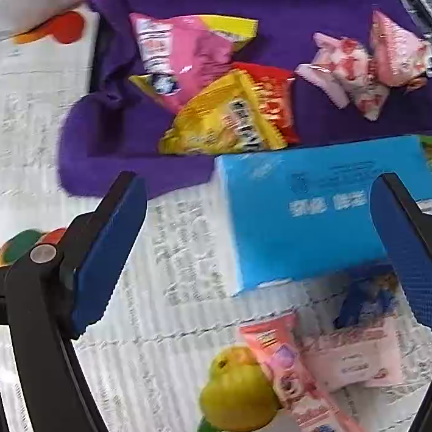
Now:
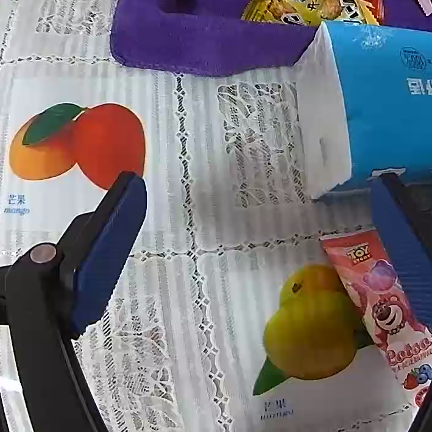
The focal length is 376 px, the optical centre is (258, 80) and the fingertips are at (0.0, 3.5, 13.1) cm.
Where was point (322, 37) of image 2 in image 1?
[219, 171]
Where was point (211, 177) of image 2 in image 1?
[147, 283]
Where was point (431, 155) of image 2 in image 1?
[316, 264]
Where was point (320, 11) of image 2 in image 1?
[219, 143]
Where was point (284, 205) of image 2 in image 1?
[206, 301]
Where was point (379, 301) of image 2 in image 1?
[284, 376]
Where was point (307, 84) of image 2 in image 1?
[217, 204]
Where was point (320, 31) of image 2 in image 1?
[217, 166]
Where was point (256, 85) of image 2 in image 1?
[178, 204]
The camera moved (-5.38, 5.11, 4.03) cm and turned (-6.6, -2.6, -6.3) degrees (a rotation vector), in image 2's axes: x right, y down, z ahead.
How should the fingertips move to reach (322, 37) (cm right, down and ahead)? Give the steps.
Same point in image 1: (219, 171)
Lens distortion: small
Corrected for the turn = (219, 171) rotated by (6.6, 2.6, 6.3) degrees = (230, 122)
Parallax in x = 230 - 322 = -92 px
Pixels from centre = 230 - 258 = -28 px
Depth = (focal length * move right - pixels from centre * move ahead) / parallax = (376 * (-5.38) - (-28) * 4.03) / (-92) = (-2022.88 - (-112.84)) / (-92) = -1910.04 / (-92) = 20.8 cm
Right of the camera = (x - centre x) * depth / focal length = (322 - 258) * 20.8 / 376 = 3.5 cm
Down from the camera = (y - centre y) * depth / focal length = (37 - 80) * 20.8 / 376 = -2.4 cm
From the fingertips = (right, down, depth) - fingertips = (3.5, -2.4, 20.8) - (0.0, 3.5, 13.1) = (3.5, -5.9, 7.7) cm
Between the fingers? no
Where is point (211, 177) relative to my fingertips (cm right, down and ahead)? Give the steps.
Same point in image 1: (147, 283)
Lens distortion: too large to triangulate
Depth: about 19.9 cm
Right of the camera: about -2.6 cm
Down from the camera: about 5.3 cm
From the fingertips = (right, down, depth) - fingertips = (-2.6, 5.3, 19.9) - (0.0, 3.5, 13.1) = (-2.6, 1.8, 6.8) cm
Between the fingers? no
